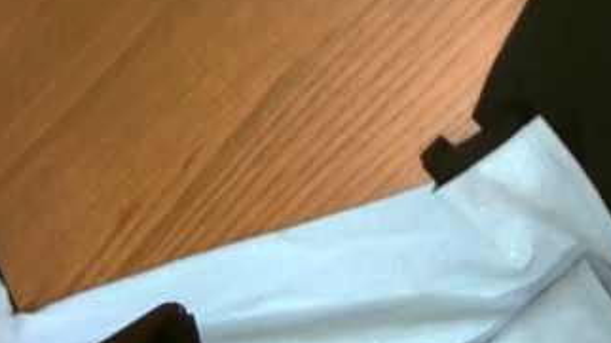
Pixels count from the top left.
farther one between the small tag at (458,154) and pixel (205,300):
Pixel (205,300)
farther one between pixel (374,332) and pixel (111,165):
Pixel (111,165)
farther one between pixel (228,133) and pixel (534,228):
Pixel (228,133)
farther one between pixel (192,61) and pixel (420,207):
Pixel (192,61)
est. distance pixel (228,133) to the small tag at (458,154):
16.6 centimetres
